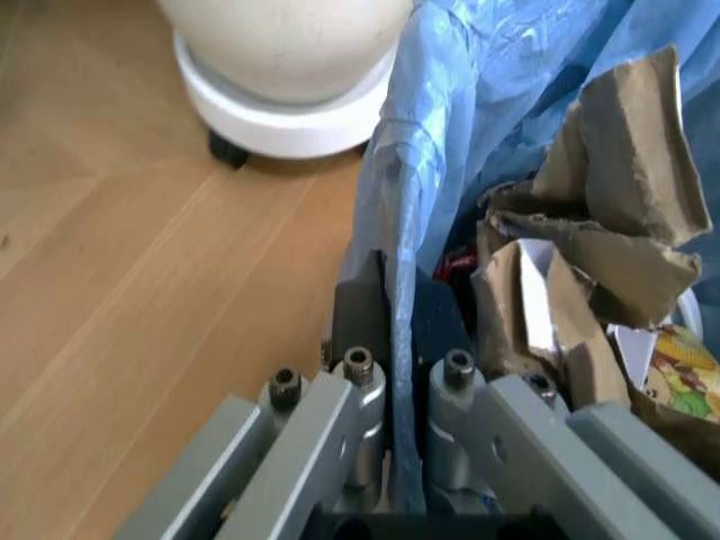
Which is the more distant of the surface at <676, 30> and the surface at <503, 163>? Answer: the surface at <503, 163>
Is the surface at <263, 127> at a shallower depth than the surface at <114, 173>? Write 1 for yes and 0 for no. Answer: 1
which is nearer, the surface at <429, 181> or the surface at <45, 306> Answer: the surface at <429, 181>
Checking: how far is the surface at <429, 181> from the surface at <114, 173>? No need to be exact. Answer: 60 centimeters
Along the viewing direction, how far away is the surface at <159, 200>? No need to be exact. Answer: 54 centimeters
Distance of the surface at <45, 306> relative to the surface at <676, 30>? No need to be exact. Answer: 64 centimeters
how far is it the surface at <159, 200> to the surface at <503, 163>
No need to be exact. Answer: 51 centimeters
